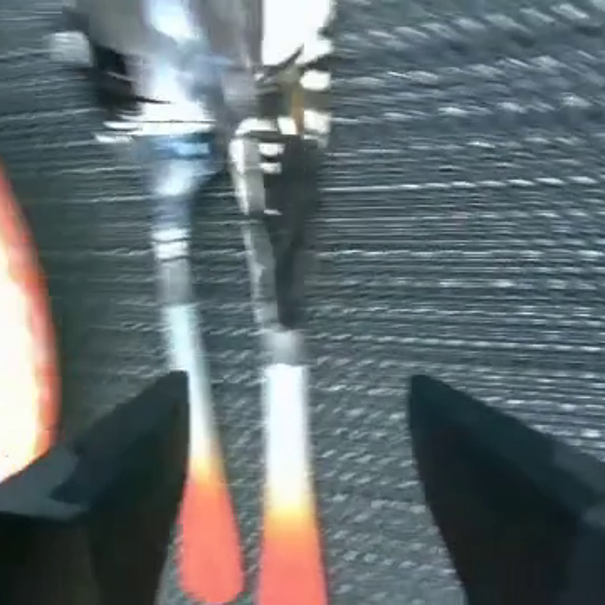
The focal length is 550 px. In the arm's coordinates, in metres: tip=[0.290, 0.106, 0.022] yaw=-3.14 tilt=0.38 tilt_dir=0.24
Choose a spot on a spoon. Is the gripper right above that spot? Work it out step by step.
Spoon: pixel (170, 268)
Spot straight below the gripper: (342, 323)
Gap right in the picture ≈ -0.048 m
Gap up in the picture ≈ 0.008 m
Picture right, in the arm's axes = (cos(yaw), sin(yaw)) = (cos(-3.14), sin(-3.14)) = (-1.000, -0.002)
Picture up, in the arm's axes = (-sin(yaw), cos(yaw)) = (0.002, -1.000)
Move = gap right · picture right + gap up · picture up = -0.048 · (-1.000, -0.002) + 0.008 · (0.002, -1.000) = (0.048, -0.008) m
New position = tip + move = (0.290, 0.106) + (0.048, -0.008) = (0.338, 0.098) m
Distance to move = √(0.048² + (-0.008)²) = 0.049 m
Lined up (within 0.02 m)? 0.049 ≥ 0.02, so no
